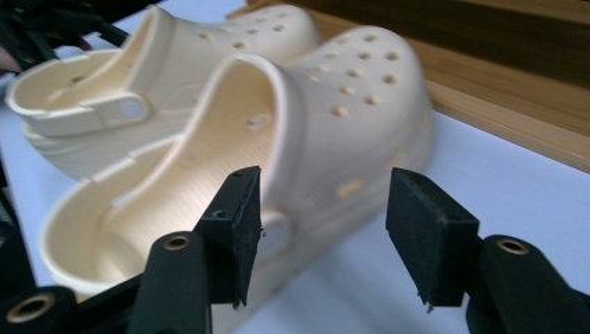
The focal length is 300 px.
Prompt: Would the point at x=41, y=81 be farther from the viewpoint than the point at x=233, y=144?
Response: Yes

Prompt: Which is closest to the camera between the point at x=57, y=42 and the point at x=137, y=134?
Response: The point at x=137, y=134

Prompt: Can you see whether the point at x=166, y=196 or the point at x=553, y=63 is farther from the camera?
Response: The point at x=553, y=63

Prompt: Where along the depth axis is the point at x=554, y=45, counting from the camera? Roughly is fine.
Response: 26 cm

